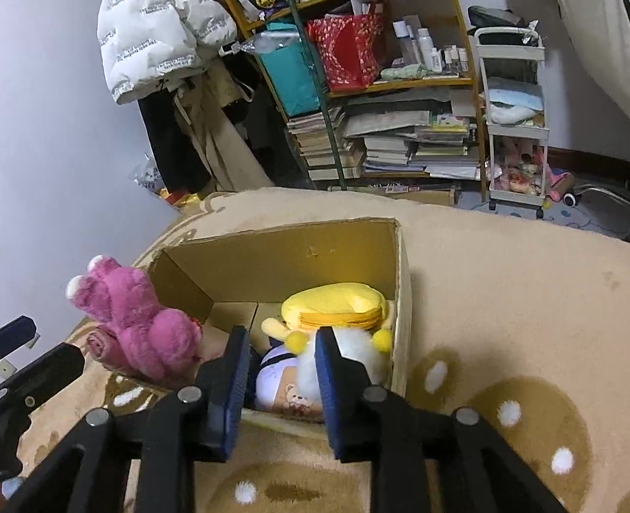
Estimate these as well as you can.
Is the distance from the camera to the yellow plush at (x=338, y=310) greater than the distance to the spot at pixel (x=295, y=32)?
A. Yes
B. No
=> B
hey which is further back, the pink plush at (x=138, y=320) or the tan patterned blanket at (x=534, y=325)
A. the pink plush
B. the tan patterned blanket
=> B
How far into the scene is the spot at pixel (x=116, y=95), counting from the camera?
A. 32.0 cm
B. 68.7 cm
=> B
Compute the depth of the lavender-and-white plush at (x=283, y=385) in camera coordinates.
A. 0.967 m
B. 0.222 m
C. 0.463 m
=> B
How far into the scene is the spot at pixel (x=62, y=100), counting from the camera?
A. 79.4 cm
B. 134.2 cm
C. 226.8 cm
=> A
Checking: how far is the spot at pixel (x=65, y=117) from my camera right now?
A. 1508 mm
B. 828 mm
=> B
